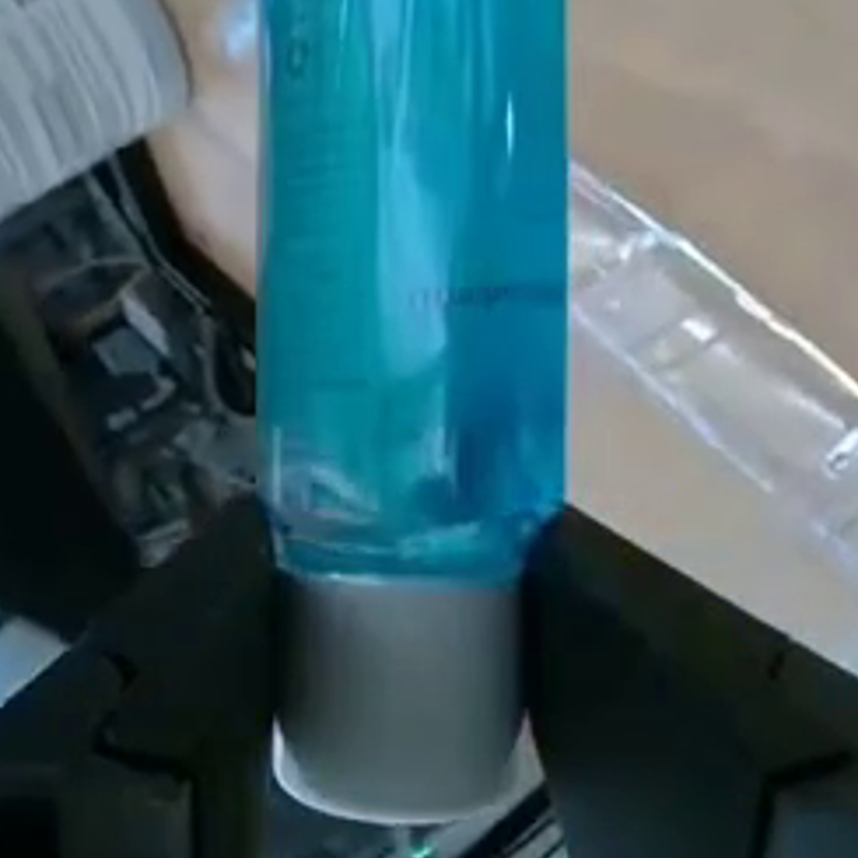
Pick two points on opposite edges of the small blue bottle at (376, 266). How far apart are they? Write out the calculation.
Physical size ≈ 2.5 cm
Edge pixels: (264, 266), (565, 266)
Size in the image = 565 − 264 = 301 px
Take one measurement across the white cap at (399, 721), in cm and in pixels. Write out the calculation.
Physical size ≈ 2.0 cm
Edge pixels: (394, 824), (406, 583)
Size in the image = √((406 − 394)² + (824 − 583)²) = 241 px
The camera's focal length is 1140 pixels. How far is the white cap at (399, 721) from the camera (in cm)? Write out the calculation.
Distance = focal length × physical size / size in the image = 1140 × 2.0 / 241 = 9.5 cm
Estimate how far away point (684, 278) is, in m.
0.28
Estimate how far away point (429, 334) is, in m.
0.09
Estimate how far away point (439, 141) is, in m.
0.09
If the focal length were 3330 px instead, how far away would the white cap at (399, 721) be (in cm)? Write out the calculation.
Distance = focal length × physical size / size in the image = 3330 × 2.0 / 241 = 27.6 cm
